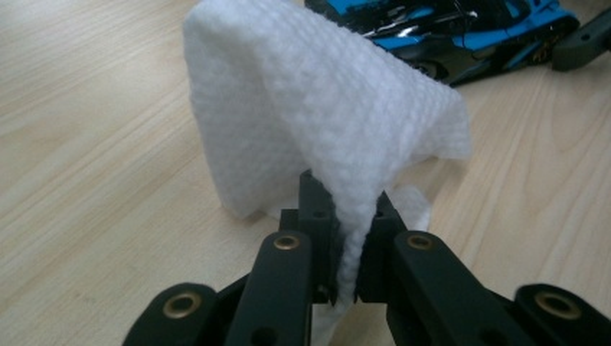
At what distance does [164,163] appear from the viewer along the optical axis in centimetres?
12.4

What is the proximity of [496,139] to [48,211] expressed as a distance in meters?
0.183

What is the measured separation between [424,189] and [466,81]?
0.238ft

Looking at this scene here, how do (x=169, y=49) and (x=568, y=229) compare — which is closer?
(x=568, y=229)

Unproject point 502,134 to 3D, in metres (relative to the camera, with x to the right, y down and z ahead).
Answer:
(0.090, -0.017, 0.141)

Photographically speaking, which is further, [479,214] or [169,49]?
[169,49]

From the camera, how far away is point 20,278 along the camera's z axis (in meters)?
0.099

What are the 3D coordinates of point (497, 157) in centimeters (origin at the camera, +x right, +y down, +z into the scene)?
(8.3, -0.6, 13.3)

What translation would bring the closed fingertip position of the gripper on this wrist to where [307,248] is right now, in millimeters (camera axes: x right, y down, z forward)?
(-10, 9, -47)

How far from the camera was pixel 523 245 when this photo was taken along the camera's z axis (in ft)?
0.366

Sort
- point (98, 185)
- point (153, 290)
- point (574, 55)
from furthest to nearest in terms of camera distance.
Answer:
1. point (574, 55)
2. point (98, 185)
3. point (153, 290)

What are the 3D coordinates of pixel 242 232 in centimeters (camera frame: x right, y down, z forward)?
(-2.1, 2.0, 10.5)

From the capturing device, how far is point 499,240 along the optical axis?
11.2 centimetres

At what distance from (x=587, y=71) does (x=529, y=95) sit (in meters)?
0.045

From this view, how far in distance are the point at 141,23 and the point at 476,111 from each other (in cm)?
18.5

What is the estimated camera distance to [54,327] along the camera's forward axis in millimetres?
92

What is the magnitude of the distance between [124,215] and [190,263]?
0.032m

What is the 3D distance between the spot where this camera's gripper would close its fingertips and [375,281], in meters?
0.043

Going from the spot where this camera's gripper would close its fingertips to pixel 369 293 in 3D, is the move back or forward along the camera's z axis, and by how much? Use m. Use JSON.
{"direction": "back", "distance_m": 0.036}

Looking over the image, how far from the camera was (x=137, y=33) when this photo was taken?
0.170m

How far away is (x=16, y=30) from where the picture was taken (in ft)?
0.549

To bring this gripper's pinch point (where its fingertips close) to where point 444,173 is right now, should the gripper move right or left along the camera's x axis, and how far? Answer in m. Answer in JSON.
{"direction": "right", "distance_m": 0.045}

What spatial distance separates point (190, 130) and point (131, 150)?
0.025 metres

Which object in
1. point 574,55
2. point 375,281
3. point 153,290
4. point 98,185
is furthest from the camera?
point 574,55

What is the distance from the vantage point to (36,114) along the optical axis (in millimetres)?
136

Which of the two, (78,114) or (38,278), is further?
(78,114)

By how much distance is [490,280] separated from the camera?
104 millimetres
